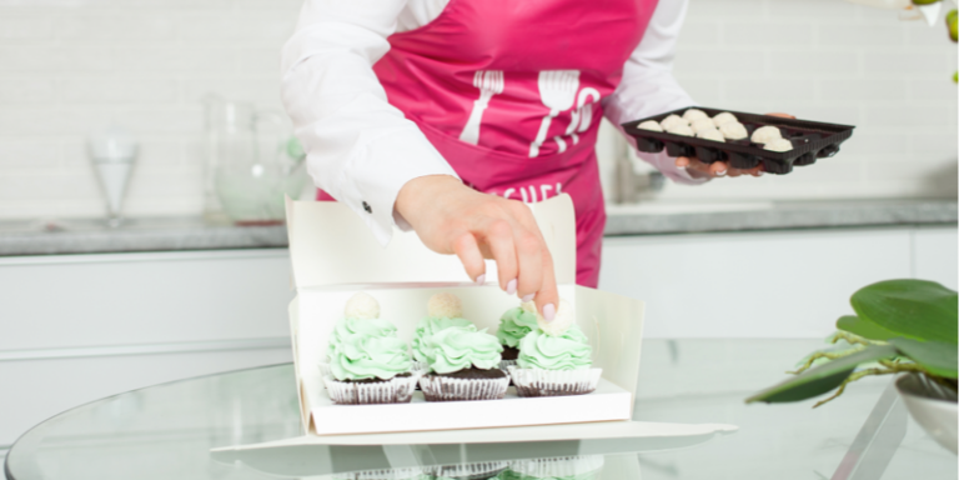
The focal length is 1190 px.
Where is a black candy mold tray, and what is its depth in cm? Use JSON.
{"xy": [746, 149], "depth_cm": 99.6}
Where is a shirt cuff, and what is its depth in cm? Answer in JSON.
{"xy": [387, 178], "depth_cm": 87.7}
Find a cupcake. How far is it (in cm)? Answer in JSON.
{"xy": [367, 358], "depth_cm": 84.1}
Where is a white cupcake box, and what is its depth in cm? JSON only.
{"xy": [405, 300], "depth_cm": 94.1}
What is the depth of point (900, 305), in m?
0.655
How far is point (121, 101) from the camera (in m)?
1.941
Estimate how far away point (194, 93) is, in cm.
196.2
